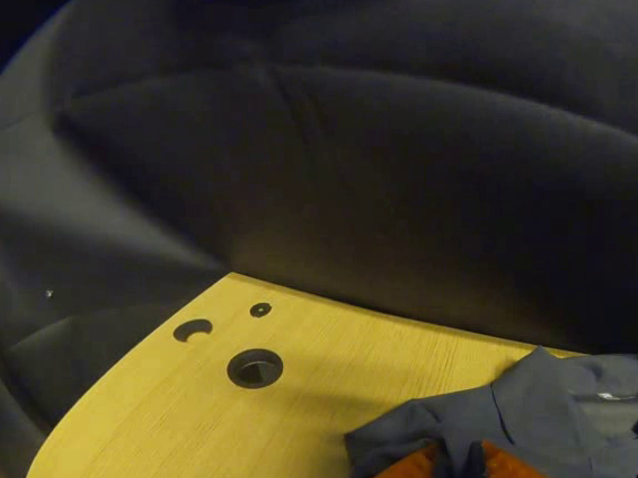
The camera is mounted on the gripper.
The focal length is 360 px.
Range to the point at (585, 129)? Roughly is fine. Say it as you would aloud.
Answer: Fifteen centimetres.
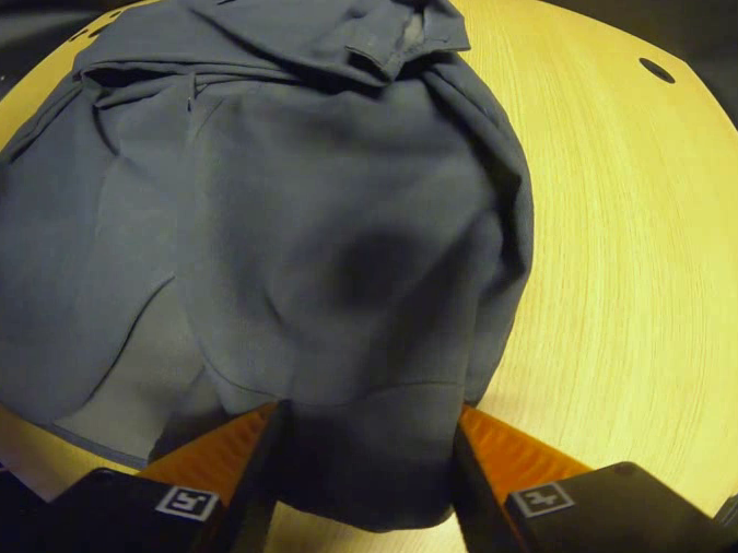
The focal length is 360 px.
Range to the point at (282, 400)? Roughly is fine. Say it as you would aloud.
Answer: Fourteen centimetres.
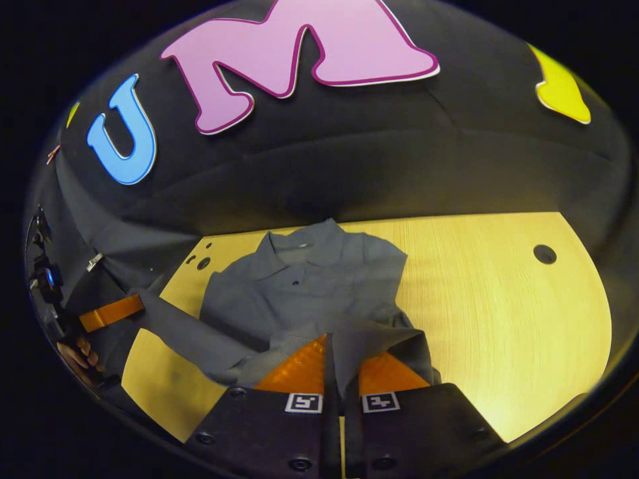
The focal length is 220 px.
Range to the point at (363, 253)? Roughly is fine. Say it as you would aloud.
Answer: Thirty-nine centimetres.
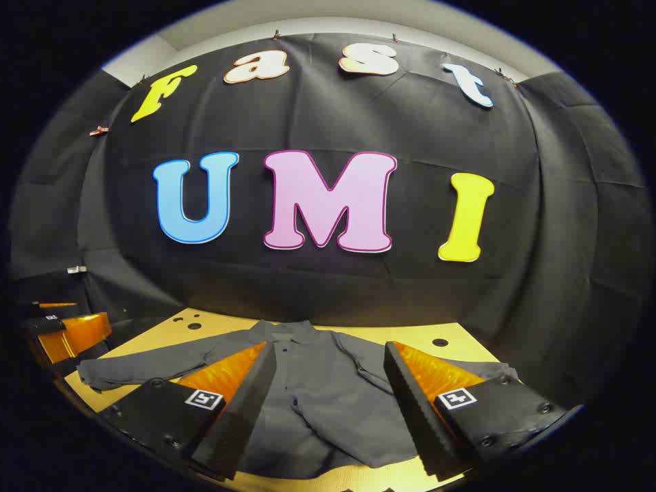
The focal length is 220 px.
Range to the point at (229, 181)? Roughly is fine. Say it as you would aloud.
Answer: Fifty-eight centimetres.
